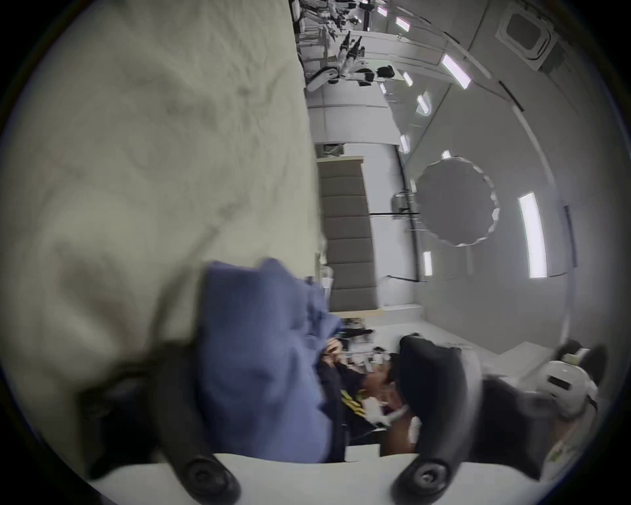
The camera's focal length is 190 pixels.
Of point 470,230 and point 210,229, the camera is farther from point 470,230.
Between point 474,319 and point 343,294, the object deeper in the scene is point 474,319.
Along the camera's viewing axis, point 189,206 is 3.3 inches out.
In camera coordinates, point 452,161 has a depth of 49.9 inches.
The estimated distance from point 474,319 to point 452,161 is 241.8 inches.
